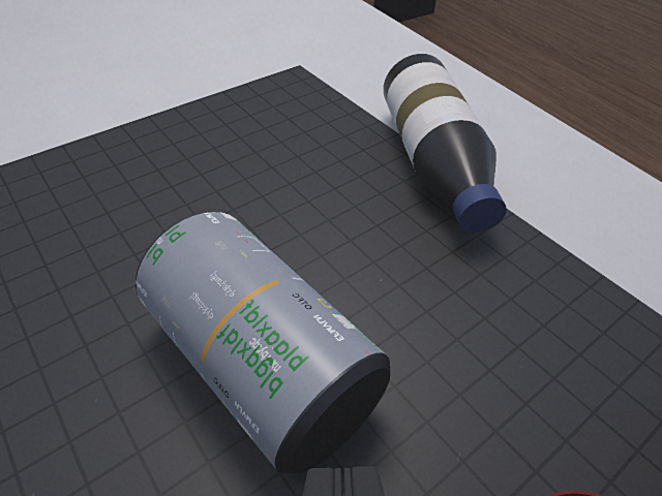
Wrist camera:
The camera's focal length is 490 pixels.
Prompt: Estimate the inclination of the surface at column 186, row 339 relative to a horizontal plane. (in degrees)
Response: 69

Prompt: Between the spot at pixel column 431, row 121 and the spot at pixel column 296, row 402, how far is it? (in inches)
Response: 8.9

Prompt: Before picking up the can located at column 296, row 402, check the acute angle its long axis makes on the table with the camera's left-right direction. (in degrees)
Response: 47

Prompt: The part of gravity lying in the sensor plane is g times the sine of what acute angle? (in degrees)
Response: 43

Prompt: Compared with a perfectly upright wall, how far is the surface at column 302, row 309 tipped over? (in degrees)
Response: 71

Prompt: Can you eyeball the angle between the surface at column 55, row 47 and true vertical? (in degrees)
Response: 90

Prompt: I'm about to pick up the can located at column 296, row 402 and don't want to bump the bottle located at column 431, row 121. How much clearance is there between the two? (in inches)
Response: 4.4

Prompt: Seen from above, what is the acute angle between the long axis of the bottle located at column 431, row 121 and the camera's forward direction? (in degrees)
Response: 10

